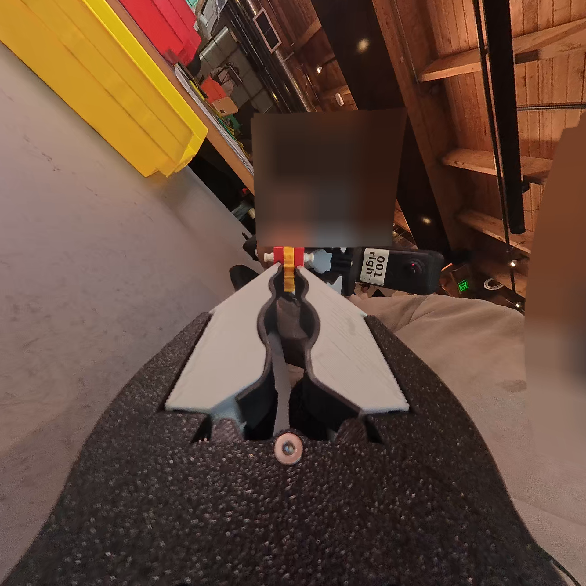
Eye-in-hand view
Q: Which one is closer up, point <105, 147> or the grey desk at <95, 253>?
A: grey desk at <95, 253>
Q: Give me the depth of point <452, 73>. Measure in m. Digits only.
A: 2.781
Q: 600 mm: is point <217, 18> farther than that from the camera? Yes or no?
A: yes
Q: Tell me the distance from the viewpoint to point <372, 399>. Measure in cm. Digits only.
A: 6.6
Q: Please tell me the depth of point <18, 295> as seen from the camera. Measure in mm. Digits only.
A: 139
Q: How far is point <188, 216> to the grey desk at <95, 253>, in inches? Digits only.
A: 9.4
